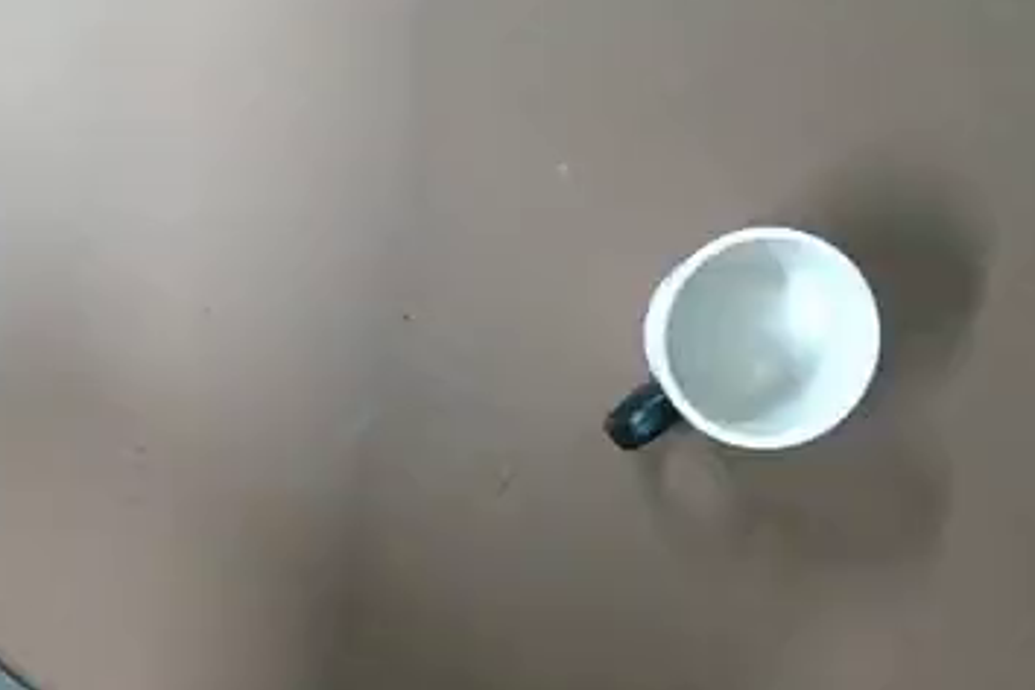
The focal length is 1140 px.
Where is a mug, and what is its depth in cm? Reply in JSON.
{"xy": [761, 334], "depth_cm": 56.6}
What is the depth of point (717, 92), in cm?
56.0
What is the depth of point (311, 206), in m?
0.580
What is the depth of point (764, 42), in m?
0.556
